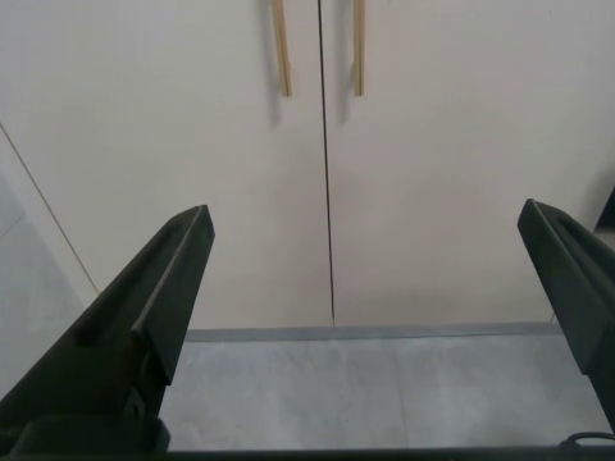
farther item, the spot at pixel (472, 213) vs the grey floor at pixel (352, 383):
grey floor at pixel (352, 383)
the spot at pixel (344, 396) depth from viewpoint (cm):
76.8
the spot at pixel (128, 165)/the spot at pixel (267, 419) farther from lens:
spot at pixel (267, 419)
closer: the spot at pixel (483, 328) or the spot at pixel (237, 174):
spot at pixel (237, 174)
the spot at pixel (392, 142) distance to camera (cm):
51.7
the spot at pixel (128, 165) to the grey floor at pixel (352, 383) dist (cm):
53.5
